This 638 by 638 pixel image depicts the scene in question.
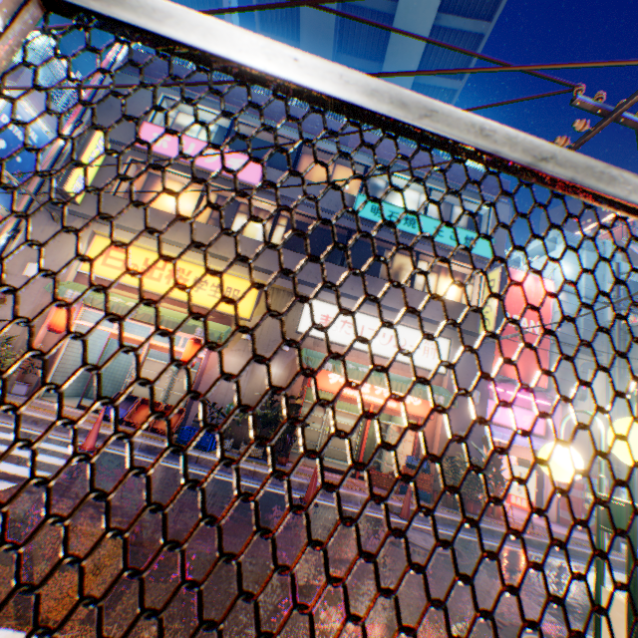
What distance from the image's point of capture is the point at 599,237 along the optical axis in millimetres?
24812

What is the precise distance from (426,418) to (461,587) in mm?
6148

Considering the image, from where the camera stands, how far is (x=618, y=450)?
179 centimetres

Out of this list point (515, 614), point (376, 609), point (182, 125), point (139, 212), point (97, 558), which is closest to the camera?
point (97, 558)

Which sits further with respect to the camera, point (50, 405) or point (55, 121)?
point (55, 121)

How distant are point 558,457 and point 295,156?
501 inches

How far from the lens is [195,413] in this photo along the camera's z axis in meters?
9.88

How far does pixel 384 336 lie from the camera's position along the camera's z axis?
36.9 feet

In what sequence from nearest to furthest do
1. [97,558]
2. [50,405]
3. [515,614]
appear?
[97,558] → [515,614] → [50,405]

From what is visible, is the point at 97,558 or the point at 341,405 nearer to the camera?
the point at 97,558

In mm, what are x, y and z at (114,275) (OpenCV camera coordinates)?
(-6613, -1400, 10297)

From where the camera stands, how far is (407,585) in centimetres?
439

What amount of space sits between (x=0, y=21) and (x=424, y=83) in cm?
2760

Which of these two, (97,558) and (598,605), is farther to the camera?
(97,558)

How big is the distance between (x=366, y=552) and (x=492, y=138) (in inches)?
26.2

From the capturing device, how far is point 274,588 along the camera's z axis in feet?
11.5

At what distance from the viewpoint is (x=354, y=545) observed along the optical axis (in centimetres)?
528

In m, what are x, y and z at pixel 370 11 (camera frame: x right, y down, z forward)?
(3.05, -18.24, 18.92)

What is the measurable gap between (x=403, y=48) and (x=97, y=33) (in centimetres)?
2481

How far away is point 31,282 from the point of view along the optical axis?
1.34ft

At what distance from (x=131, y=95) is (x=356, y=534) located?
711mm

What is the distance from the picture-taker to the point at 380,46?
2066 cm

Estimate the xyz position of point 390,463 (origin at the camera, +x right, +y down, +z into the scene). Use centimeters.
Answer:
(278, 562, 1245)
